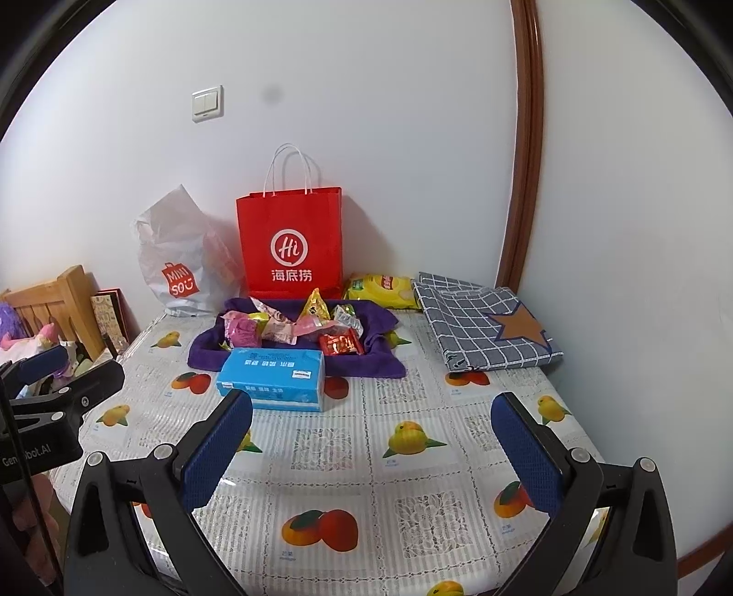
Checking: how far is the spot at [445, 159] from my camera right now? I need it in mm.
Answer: 597 mm.
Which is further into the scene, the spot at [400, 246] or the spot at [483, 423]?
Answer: The spot at [400, 246].
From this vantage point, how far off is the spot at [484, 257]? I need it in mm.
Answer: 742 mm.
